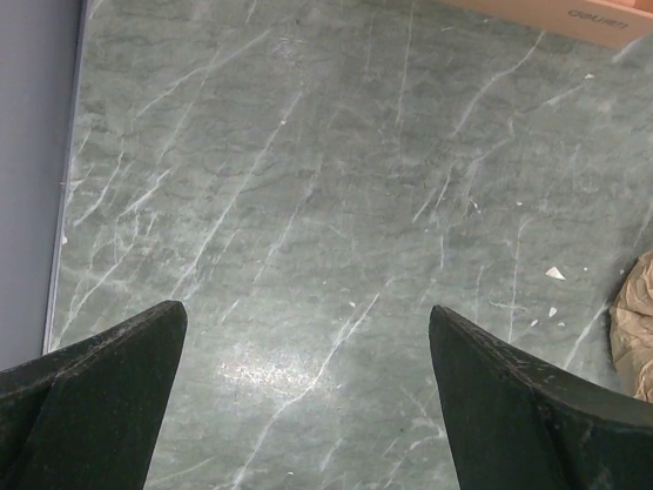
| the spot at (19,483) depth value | 7 centimetres |
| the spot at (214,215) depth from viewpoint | 28 centimetres |
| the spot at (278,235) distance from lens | 29 centimetres |
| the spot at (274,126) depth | 28 centimetres |
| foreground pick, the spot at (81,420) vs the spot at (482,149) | The spot at (81,420) |
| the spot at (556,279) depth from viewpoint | 29 centimetres |
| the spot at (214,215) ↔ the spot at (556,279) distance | 22 centimetres |
